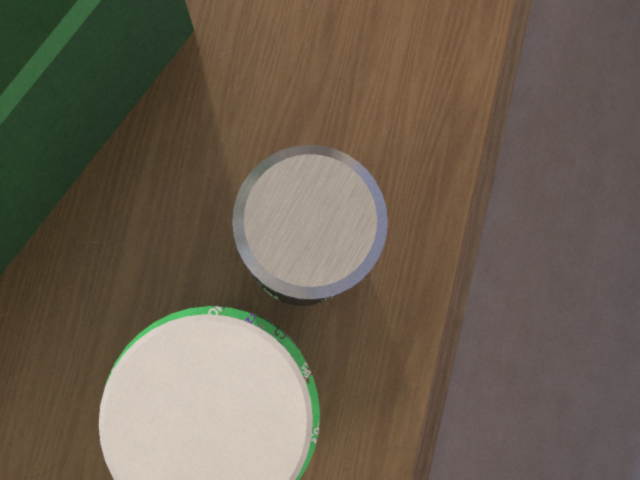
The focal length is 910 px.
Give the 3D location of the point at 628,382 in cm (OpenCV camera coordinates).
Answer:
(23.1, 10.7, 68.5)

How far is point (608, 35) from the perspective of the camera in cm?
95.8

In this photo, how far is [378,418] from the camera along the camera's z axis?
435 mm

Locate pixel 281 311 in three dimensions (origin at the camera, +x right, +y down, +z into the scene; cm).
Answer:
(-1.8, 3.4, 43.8)

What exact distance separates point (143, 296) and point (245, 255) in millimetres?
143

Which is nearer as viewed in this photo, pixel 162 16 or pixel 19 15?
pixel 162 16

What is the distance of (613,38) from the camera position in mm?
937

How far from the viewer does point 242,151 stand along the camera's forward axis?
0.444 meters

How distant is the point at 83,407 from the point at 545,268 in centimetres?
66.3

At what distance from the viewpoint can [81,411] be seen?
43.0 centimetres

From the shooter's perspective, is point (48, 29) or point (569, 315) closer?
point (48, 29)

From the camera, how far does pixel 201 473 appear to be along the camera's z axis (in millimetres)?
297

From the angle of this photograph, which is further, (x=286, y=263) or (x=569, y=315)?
(x=569, y=315)

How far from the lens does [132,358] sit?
300 mm

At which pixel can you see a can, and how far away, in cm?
(309, 224), 30.7 cm

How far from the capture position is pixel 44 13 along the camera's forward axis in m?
0.443

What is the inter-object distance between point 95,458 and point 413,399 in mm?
152

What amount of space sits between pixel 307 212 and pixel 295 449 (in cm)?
7.8
